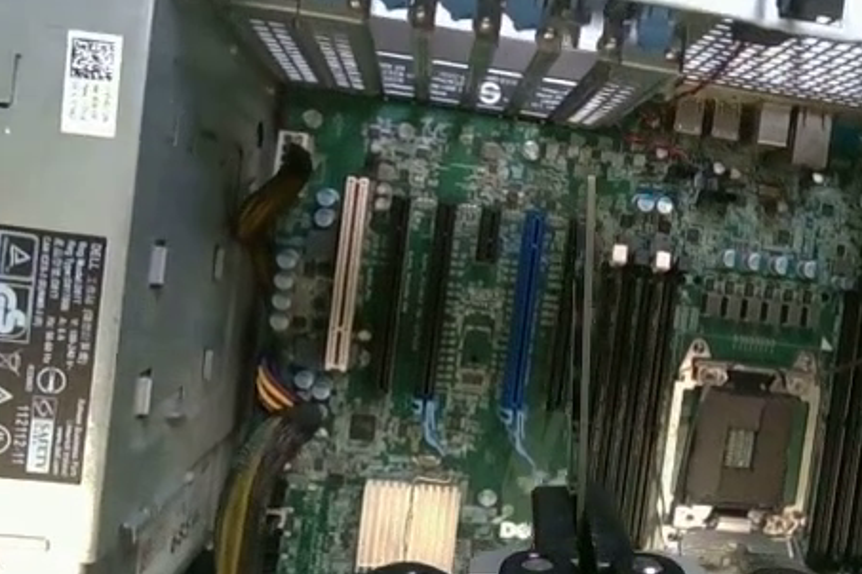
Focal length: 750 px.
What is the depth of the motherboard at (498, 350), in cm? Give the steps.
Physical size ≈ 27.7 cm
Endpoints: (265, 348), (836, 354)
Size in pixels = sqrt((836 - 265)^2 + (354 - 348)^2) = 571 px
Distance = focal length * physical size / size in pixels = 750 * 27.7 / 571 = 36.4 cm
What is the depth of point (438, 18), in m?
0.24
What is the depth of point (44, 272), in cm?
19.0
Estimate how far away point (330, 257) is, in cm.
34.2
